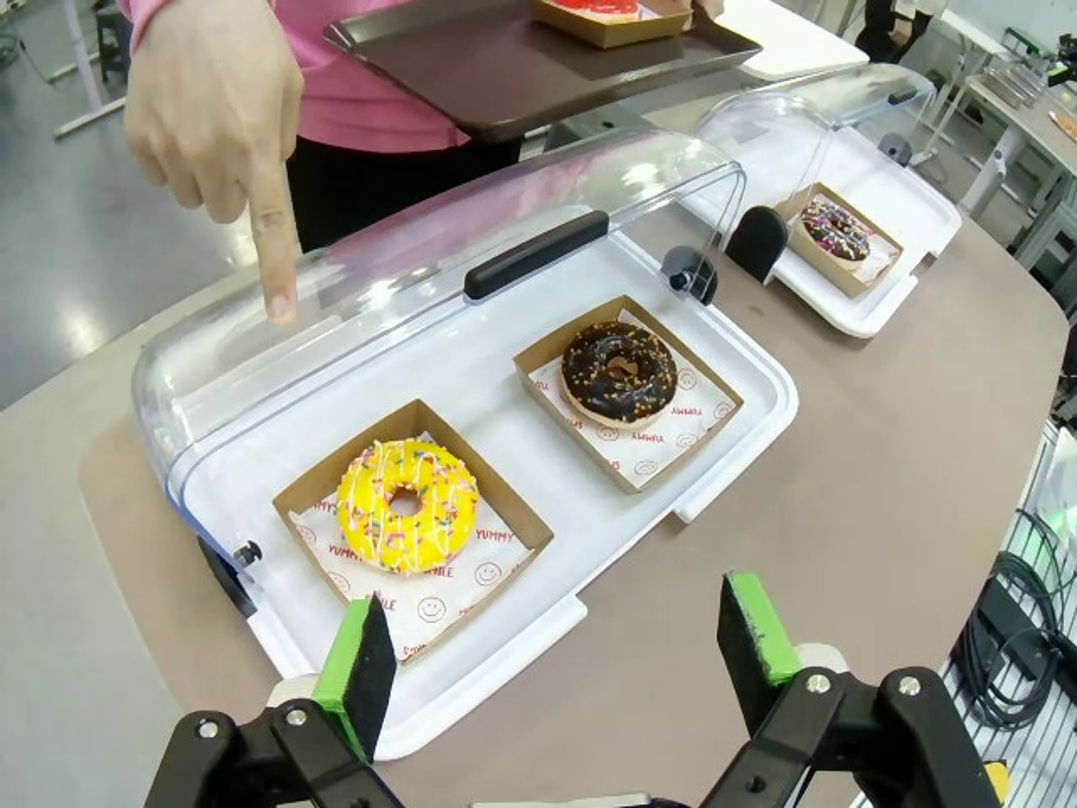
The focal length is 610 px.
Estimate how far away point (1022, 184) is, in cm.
291.9
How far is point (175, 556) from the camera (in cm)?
38.5
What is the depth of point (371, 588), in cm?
38.4
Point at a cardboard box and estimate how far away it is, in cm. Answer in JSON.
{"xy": [633, 32], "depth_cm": 52.5}
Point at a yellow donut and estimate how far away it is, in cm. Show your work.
Location: (421, 542)
Edges: (339, 506), (477, 506)
Size in pixels = 477 − 339 = 138 px
Physical size ≈ 9.2 cm
Distance from the camera = focal length × physical size / size in pixels = 610 × 9.2 / 138 = 40.7 cm
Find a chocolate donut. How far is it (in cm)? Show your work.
Location: (618, 371)
Edges: (562, 375), (675, 375)
Size in pixels = 675 − 562 = 113 px
Physical size ≈ 9.2 cm
Distance from the camera = focal length × physical size / size in pixels = 610 × 9.2 / 113 = 49.7 cm
